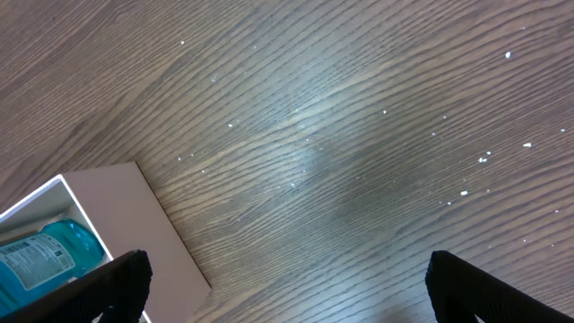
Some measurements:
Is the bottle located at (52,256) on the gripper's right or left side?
I'm going with left.
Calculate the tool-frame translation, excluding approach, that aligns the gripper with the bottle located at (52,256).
Go 0.264 meters left and 0.163 meters down.
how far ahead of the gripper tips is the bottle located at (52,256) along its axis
0.178 meters forward.
